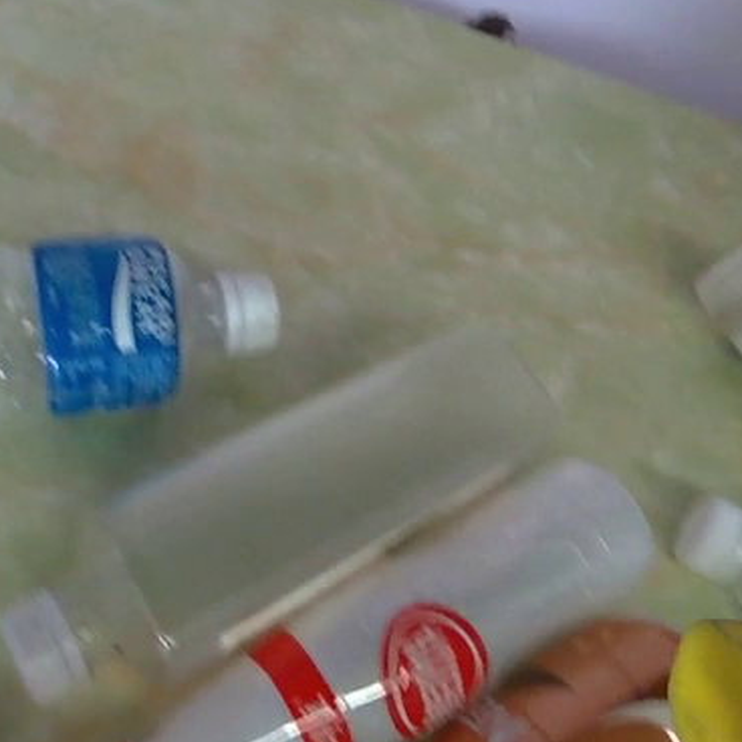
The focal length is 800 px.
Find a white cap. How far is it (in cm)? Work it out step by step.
Location: (718, 541)
Edge pixels: (703, 576), (733, 505)
Span in pixels = √((733 − 703)² + (576 − 505)²) = 77 px
Real span ≈ 3.1 cm
Depth = focal length × real span ÷ span in pixels = 800 × 3.1 ÷ 77 = 32.2 cm
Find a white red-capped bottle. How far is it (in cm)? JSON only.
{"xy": [382, 662], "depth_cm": 23.9}
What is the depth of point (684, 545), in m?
0.327
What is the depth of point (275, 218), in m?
0.383
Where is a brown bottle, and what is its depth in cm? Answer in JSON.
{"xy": [615, 662], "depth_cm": 24.9}
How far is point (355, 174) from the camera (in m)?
0.410
